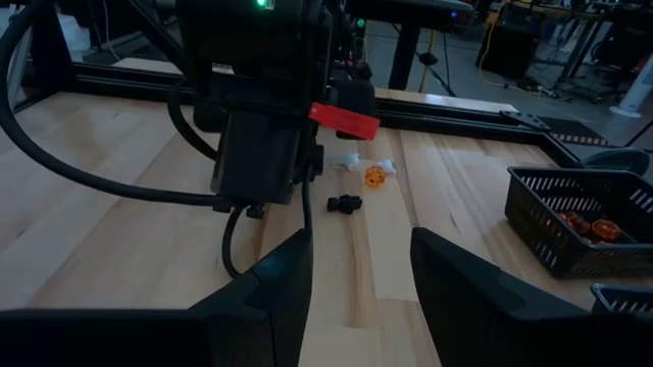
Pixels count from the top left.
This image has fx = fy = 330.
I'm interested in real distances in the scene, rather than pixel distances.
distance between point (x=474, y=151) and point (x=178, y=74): 47.1 centimeters
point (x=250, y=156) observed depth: 19.7 centimeters
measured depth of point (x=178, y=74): 52.2 centimeters
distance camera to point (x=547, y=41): 380.8 centimeters
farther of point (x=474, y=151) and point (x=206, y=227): point (x=474, y=151)
